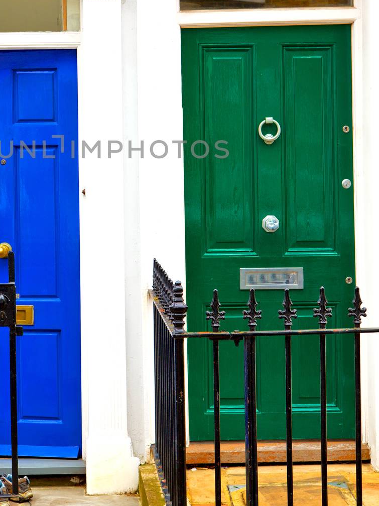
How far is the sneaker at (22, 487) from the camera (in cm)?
406.6
